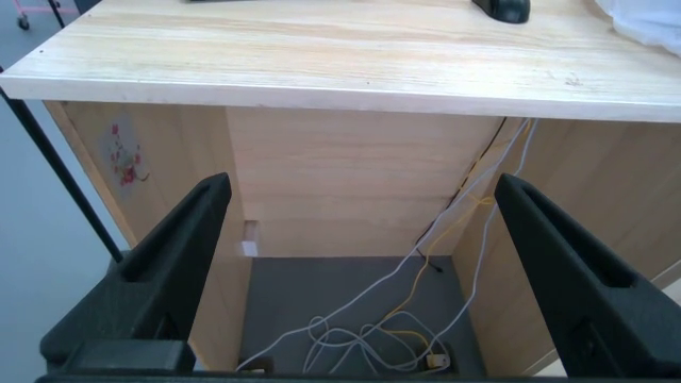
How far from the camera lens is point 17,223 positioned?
1.28 metres

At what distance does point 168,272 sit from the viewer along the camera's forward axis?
8.5 centimetres

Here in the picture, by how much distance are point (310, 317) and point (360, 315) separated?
0.16m

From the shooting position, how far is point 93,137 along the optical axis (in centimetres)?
32.3

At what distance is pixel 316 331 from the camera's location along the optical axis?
1.10m

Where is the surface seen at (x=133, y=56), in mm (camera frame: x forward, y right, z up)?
(265, -156, 107)

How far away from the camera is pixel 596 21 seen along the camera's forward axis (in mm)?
440

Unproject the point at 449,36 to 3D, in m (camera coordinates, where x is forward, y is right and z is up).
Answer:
(0.347, 0.108, 0.160)

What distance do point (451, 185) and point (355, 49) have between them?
0.82 m

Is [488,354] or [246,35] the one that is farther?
[488,354]

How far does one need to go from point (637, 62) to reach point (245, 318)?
3.609 feet

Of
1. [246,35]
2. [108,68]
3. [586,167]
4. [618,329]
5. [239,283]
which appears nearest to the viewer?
[618,329]

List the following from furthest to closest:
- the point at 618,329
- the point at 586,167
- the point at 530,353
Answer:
the point at 530,353, the point at 586,167, the point at 618,329

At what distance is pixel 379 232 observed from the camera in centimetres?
118.9

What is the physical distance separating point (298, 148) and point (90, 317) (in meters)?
0.86

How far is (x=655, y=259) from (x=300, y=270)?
93.8cm

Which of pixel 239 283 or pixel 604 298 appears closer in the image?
pixel 604 298

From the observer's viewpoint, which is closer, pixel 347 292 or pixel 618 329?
pixel 618 329

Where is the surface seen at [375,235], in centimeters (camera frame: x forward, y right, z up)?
(120.3, 12.0, -12.8)

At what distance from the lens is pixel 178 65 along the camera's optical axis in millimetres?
259

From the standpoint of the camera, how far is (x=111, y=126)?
1.162 ft

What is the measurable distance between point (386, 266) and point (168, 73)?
1104mm

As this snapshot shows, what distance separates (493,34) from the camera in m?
0.37
